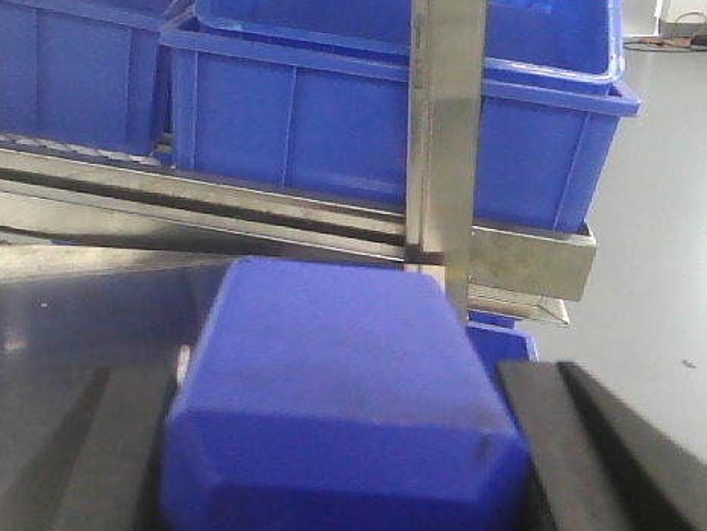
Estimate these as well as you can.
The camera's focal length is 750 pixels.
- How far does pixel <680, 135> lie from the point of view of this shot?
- ~303.9 cm
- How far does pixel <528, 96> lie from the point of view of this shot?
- ~70.2 cm
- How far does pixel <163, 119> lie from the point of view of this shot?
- ~84.6 cm
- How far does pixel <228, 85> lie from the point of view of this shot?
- ~73.9 cm
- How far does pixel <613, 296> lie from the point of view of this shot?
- ~204.9 cm
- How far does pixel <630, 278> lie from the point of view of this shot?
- ~212.2 cm
